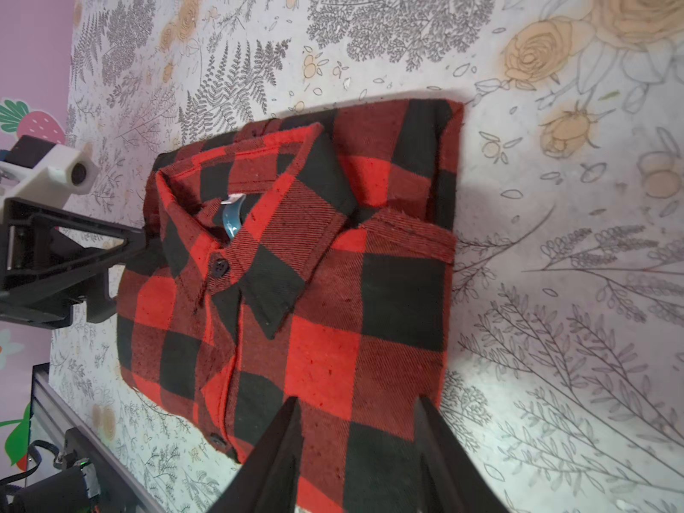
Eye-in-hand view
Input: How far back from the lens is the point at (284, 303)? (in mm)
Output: Maybe 164 mm.
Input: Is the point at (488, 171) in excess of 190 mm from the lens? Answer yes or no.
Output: no
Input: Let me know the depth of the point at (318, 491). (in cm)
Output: About 15.2 cm.
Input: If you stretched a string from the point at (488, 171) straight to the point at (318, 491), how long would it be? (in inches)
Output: Roughly 6.9 in in a straight line.
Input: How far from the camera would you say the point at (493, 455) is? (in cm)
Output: Depth: 13.4 cm.
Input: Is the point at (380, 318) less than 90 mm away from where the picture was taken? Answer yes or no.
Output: no
